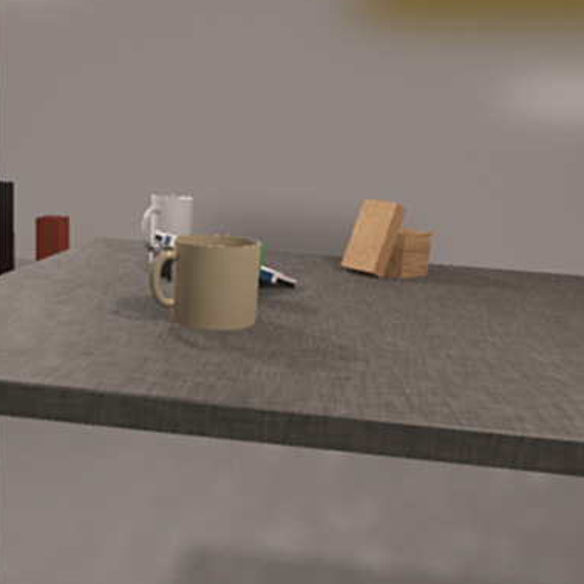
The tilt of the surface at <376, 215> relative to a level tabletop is 67°.
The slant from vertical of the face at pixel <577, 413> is 90°.
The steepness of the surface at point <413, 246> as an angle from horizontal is 90°.
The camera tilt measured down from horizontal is 12°.
